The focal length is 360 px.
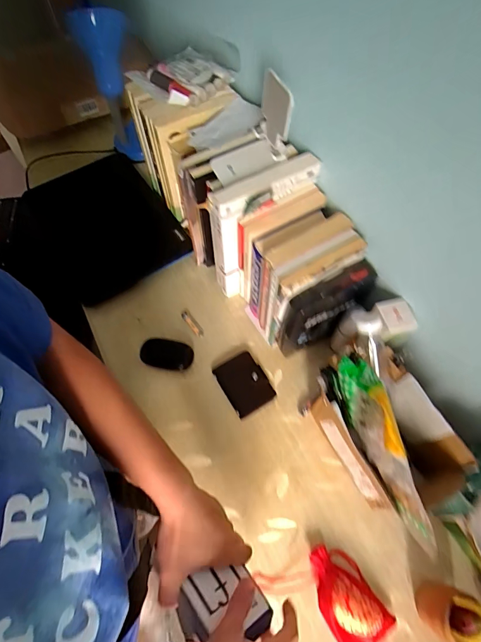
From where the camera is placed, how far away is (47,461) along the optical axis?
11.85 inches

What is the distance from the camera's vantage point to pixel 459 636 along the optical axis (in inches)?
16.45

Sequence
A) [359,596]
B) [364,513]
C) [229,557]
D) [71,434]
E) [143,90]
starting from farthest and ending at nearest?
[143,90], [364,513], [359,596], [229,557], [71,434]

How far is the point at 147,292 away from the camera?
2.377 feet

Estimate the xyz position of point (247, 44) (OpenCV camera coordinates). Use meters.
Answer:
(0.011, -0.430, 0.565)

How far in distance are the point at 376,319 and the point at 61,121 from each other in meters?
0.941

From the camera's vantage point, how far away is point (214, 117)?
1.991 ft

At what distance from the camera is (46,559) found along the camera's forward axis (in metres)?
0.264

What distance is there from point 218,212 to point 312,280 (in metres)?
0.169

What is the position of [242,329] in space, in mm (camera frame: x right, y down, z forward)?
(4, 16, 692)

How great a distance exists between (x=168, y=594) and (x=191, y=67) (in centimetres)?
77.7

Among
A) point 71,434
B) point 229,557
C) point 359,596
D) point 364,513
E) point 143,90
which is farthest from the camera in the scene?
point 143,90

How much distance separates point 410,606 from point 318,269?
1.573ft

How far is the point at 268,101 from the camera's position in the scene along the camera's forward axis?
1.687 ft

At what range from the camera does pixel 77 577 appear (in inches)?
10.94

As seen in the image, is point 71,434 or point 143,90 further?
point 143,90

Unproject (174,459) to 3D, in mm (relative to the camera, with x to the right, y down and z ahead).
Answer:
(-78, 163, 426)

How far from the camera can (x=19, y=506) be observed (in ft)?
0.843

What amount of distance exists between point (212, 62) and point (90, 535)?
0.733 metres

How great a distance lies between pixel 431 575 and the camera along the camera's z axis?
522mm

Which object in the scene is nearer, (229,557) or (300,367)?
(229,557)

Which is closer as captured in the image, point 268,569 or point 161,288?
point 268,569

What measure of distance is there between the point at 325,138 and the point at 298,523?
0.560 metres
